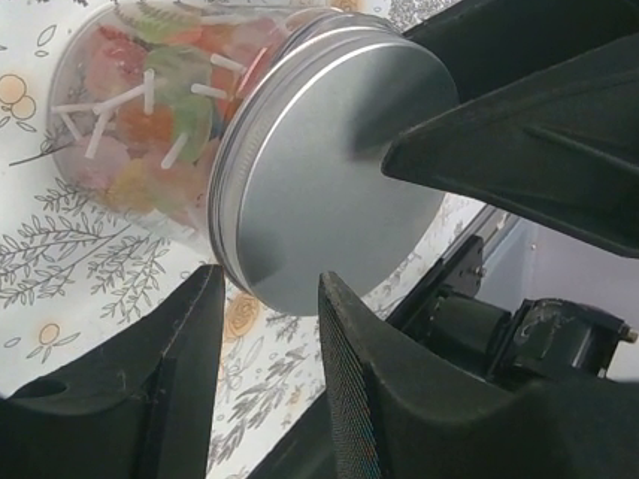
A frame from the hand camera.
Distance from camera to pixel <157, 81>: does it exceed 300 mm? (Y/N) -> N
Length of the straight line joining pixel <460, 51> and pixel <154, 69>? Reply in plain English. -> Straight line: 92 mm.
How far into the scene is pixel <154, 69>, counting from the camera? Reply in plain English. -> Maybe 165 mm.
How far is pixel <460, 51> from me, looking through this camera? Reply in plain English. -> That's 179 mm.
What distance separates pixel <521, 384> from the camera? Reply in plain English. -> Close to 454 mm.
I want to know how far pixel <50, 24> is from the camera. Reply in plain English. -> About 185 mm.
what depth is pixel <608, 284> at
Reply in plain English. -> Around 744 mm.
